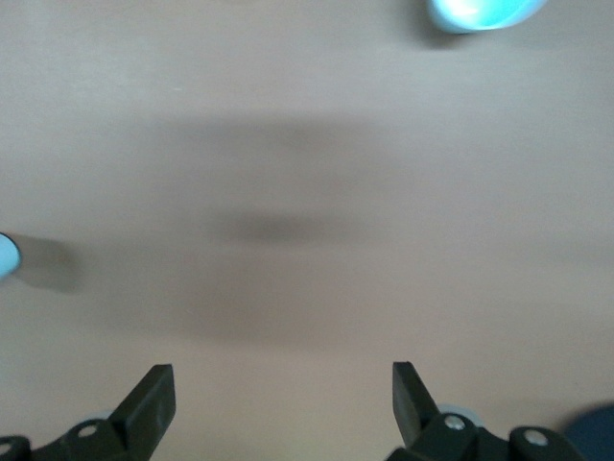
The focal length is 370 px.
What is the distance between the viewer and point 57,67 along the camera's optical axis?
41.9cm

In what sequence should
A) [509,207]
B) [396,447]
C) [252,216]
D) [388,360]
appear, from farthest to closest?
[396,447]
[388,360]
[252,216]
[509,207]

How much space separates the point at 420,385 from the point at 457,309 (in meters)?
0.338

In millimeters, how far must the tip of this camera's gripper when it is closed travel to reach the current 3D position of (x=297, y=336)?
330

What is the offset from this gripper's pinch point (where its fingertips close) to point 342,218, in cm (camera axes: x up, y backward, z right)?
(7.5, -25.9, 4.9)

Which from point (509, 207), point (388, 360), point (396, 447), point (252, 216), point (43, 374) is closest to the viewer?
point (509, 207)

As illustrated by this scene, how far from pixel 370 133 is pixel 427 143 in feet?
0.194

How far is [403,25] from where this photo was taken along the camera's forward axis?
0.350m

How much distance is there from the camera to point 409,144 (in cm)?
38.5

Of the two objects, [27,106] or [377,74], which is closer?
[377,74]

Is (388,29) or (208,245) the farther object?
(208,245)

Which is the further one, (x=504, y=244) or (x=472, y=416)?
(x=472, y=416)

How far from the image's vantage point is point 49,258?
20.06 inches

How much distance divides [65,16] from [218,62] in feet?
0.582

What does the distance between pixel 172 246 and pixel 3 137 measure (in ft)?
0.815

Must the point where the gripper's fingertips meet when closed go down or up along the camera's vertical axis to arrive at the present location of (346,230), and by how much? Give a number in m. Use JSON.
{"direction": "up", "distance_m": 0.062}

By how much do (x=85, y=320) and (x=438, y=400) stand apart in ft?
1.658

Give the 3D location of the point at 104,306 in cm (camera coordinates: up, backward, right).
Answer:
(-10.6, -52.2, -29.1)

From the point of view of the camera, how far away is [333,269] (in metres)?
0.445

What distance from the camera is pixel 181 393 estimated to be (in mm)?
549

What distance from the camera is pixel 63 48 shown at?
411 mm

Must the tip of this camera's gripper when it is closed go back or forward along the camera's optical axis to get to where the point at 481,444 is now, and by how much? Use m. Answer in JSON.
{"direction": "back", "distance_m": 0.065}

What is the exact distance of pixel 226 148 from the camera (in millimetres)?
418

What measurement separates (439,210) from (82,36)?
435mm

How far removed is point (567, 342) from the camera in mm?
426

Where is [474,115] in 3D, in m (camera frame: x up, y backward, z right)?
(0.115, -0.366, 0.163)

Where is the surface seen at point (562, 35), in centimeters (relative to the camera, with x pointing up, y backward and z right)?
(17.8, -33.2, 22.9)
